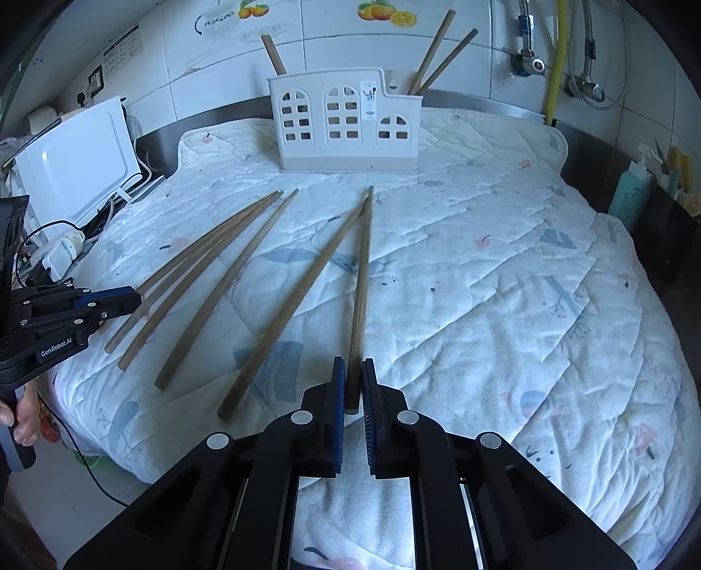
Depth reading at the surface at (x=302, y=240)? Measure in inches. -> 8.7 inches
distance from camera to the surface at (x=456, y=379)? Measure in inches. -> 5.0 inches
Is the surface at (x=318, y=105) out past 17 inches from the camera? -> nope
What's the depth to the surface at (x=269, y=469)? Measure in inches. -> 2.2 inches
